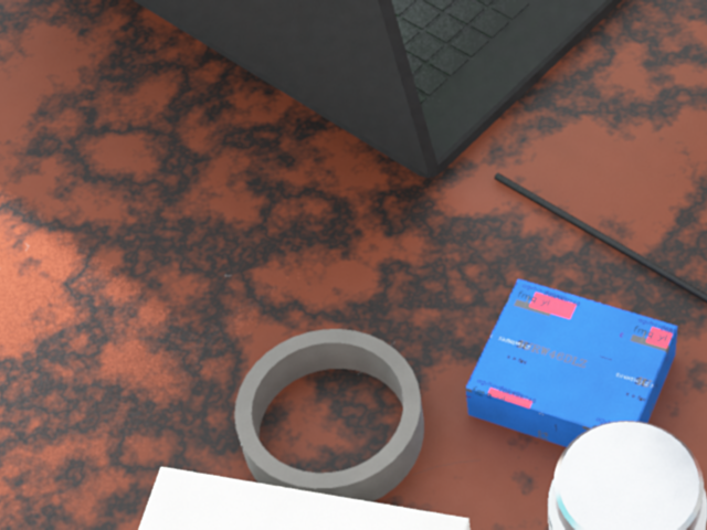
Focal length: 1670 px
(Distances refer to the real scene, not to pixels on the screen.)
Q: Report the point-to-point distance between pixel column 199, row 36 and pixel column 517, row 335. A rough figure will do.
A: 12 inches
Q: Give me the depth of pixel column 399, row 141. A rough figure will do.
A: 36 inches
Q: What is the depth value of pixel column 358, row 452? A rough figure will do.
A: 33 inches
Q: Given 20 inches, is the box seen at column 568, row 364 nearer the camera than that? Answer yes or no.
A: no
